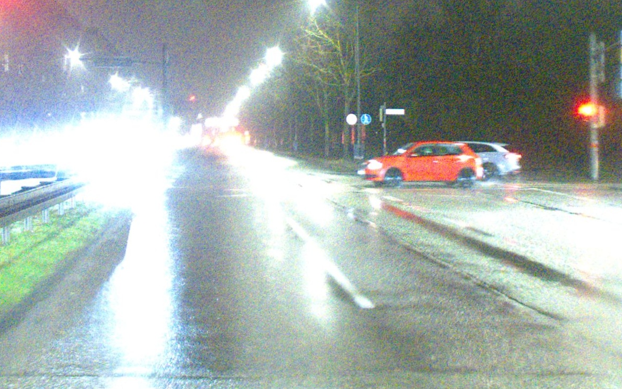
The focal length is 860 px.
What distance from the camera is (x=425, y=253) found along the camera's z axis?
12336 mm

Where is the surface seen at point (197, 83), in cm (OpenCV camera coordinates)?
(-557, -521, 4171)

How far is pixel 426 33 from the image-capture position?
75.5 m

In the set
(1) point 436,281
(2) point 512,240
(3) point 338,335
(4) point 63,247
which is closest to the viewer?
(3) point 338,335

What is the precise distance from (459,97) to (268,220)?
186 feet

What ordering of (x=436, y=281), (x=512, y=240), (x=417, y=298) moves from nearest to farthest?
(x=417, y=298)
(x=436, y=281)
(x=512, y=240)

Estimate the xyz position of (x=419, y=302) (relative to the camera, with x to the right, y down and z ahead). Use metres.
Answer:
(1.07, 1.00, 8.65)

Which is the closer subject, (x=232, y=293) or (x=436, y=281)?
(x=232, y=293)

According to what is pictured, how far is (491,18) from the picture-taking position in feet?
230

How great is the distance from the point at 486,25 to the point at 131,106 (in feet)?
127

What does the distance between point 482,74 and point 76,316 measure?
60.4 metres

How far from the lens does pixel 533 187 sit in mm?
27472

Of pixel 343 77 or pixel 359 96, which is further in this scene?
pixel 343 77

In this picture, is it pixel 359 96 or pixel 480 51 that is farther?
pixel 480 51

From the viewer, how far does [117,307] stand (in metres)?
8.07

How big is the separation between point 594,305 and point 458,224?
26.4ft

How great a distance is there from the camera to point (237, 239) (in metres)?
13.5

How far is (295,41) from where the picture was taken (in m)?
58.3

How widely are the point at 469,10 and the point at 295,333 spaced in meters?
66.6

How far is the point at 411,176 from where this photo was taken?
28.1 metres

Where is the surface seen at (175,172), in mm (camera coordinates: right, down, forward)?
(-6665, -1002, 41740)

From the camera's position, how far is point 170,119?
1638 inches

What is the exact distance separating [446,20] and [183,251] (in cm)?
6097
